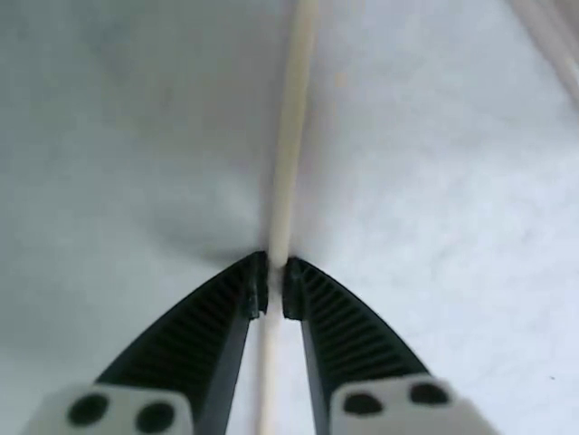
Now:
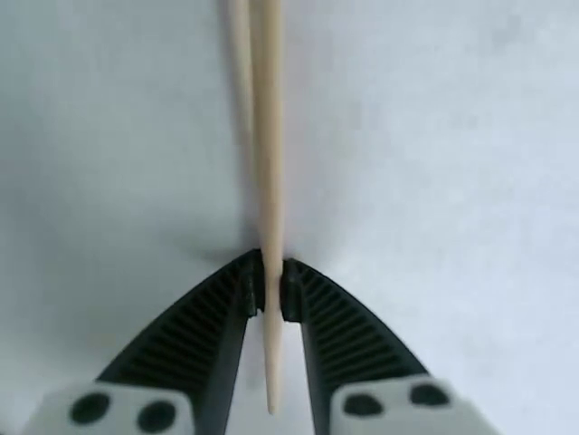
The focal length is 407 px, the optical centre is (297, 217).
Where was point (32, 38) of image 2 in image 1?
out of view
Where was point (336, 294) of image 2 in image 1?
on the gripper
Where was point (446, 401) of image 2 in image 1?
on the gripper
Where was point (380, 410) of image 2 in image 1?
on the gripper
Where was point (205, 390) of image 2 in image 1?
on the gripper
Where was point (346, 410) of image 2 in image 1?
on the gripper
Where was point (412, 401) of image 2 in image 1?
on the gripper
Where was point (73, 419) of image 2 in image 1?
on the gripper
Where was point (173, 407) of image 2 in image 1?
on the gripper
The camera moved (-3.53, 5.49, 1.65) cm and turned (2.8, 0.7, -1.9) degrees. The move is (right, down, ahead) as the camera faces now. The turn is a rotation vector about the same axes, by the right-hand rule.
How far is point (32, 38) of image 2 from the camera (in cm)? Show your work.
Same point in image 1: out of view, so can't triangulate
Depth ≈ 11.2 cm
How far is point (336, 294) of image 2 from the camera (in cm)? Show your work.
Same point in image 1: it moves with the camera, so can't triangulate
Depth ≈ 11.2 cm
